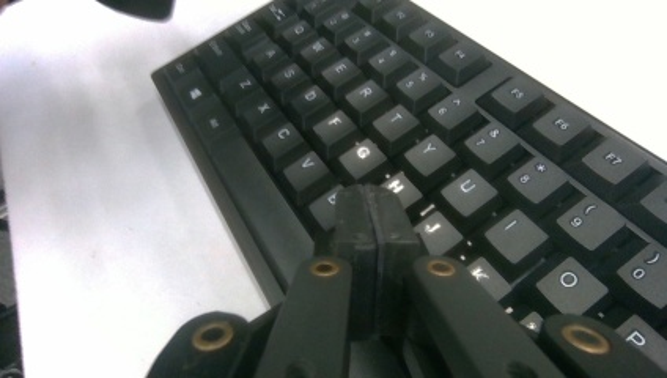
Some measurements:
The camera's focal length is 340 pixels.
the spot at pixel (332,177) camera distance: 125 millimeters
the spot at pixel (109,259) depth (from camera): 147 millimeters
camera-to-spot at pixel (197,252) distance: 141 millimeters
